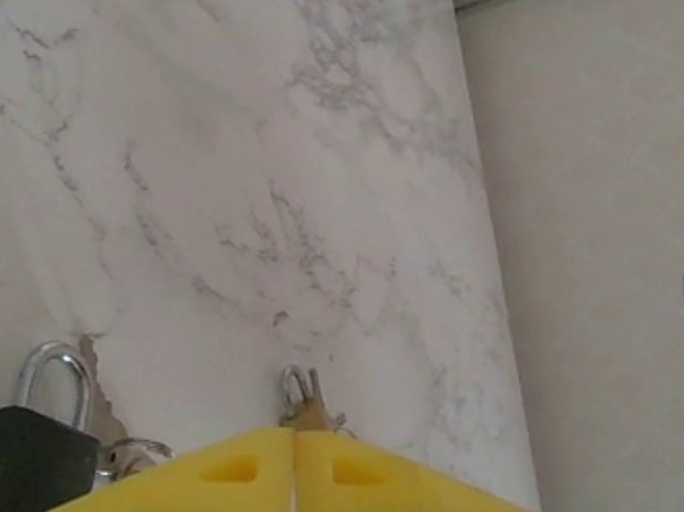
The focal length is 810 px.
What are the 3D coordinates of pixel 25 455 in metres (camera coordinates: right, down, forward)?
(-0.077, 0.049, 0.195)

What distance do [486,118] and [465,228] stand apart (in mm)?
201

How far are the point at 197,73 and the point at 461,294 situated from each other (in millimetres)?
340

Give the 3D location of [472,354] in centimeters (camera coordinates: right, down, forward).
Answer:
(9.4, 7.1, 60.4)

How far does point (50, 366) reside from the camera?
222mm

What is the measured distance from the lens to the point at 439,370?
1.729 feet

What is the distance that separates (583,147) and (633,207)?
7.3 cm

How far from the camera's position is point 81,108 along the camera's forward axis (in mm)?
256

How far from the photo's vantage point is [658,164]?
2.452ft

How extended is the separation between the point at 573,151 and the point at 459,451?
1.192 feet

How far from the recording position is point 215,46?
1.131 feet

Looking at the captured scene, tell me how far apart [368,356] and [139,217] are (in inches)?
7.46

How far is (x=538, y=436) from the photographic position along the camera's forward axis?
752mm

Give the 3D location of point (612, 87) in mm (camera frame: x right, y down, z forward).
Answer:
(254, -159, 774)

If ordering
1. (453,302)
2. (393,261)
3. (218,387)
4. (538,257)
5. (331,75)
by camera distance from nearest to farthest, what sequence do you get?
1. (218,387)
2. (331,75)
3. (393,261)
4. (453,302)
5. (538,257)

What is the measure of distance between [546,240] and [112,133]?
0.577 m

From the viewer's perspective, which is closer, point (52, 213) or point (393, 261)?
point (52, 213)

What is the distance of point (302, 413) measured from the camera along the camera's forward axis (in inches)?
13.21

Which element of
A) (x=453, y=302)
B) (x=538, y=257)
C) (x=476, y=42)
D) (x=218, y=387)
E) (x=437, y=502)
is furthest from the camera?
(x=476, y=42)

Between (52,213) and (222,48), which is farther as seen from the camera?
(222,48)

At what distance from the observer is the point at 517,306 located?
77.8 cm

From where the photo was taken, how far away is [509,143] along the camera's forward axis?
0.806m

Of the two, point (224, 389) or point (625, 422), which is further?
point (625, 422)
